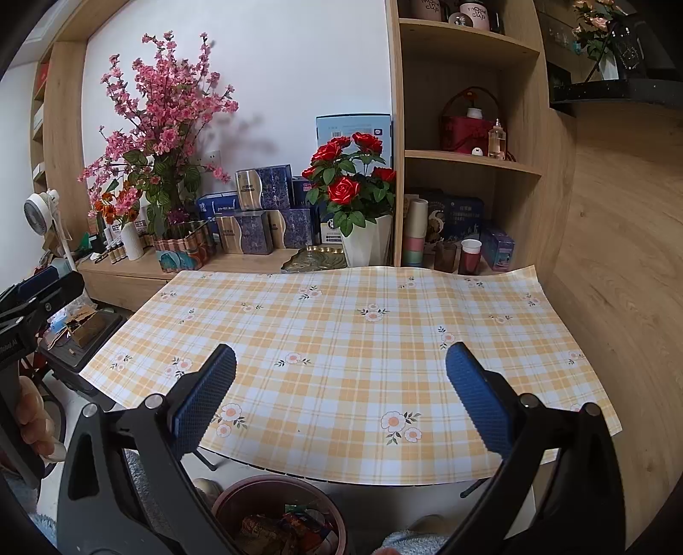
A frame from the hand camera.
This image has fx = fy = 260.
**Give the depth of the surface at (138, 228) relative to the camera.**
113.5 centimetres, roughly.

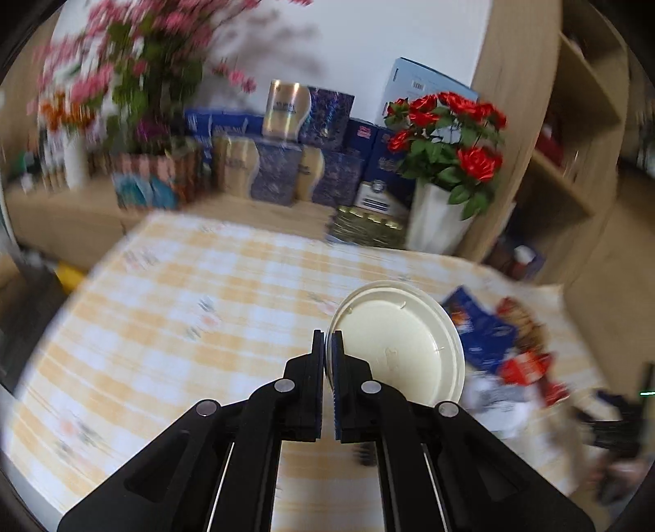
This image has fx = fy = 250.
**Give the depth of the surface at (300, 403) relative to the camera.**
7.3 centimetres, roughly.

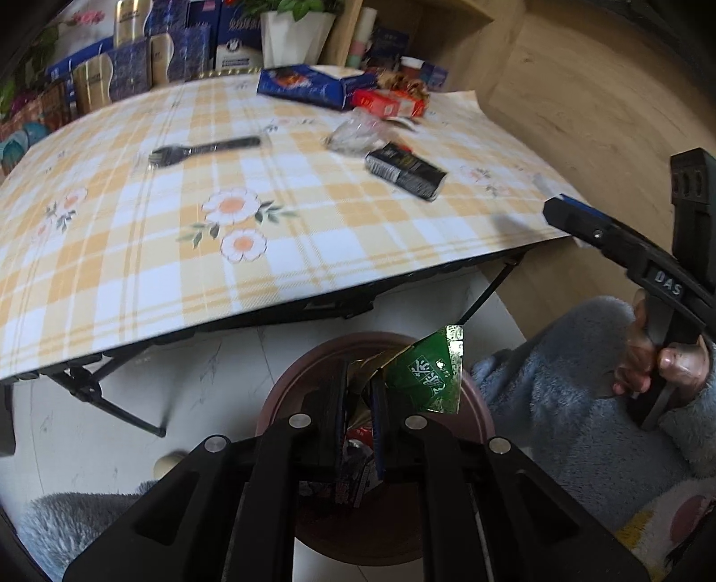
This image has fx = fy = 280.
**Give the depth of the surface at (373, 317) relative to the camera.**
74.5 centimetres, roughly.

